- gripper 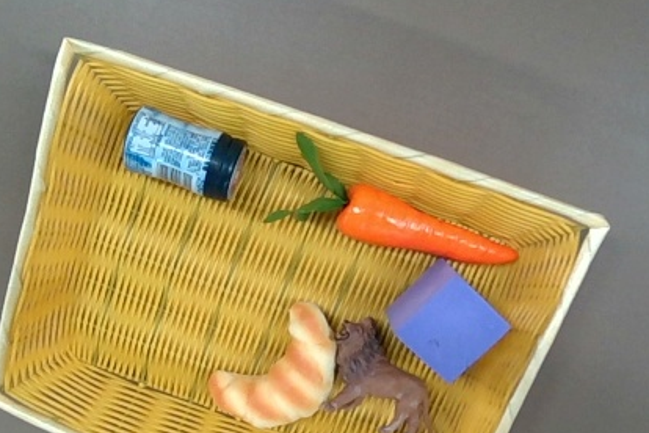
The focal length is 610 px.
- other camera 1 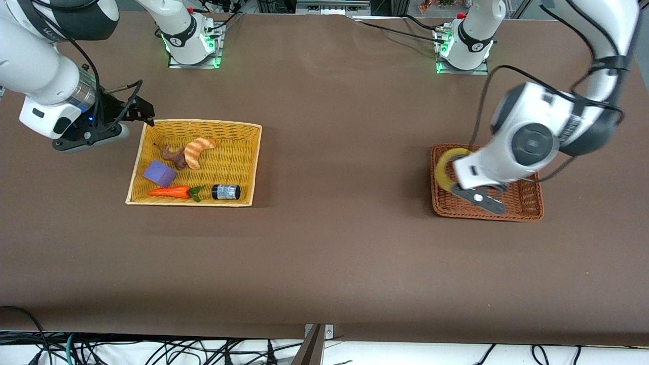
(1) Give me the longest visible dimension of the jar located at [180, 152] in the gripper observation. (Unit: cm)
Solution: About 8.2cm.
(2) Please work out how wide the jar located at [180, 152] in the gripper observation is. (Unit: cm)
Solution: About 4.6cm.
